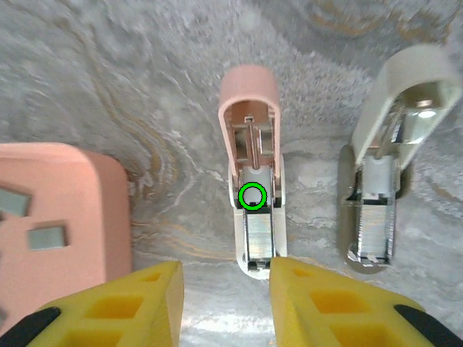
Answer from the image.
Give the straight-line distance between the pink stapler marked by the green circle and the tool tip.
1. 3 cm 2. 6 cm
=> 2. 6 cm
